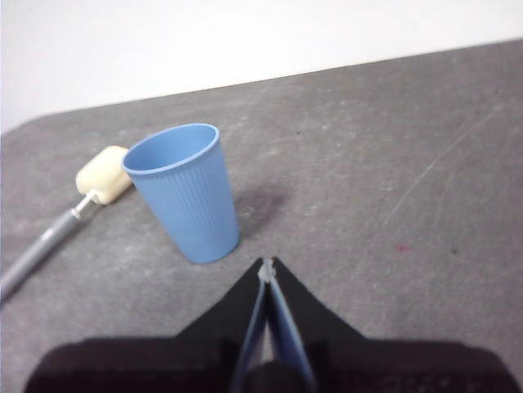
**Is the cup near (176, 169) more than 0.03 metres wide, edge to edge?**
yes

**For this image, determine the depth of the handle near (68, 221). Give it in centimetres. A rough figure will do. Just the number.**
42

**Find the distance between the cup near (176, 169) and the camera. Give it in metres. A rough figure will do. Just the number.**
0.26

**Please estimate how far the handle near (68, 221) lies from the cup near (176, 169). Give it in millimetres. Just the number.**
228

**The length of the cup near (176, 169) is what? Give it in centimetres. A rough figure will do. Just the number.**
12

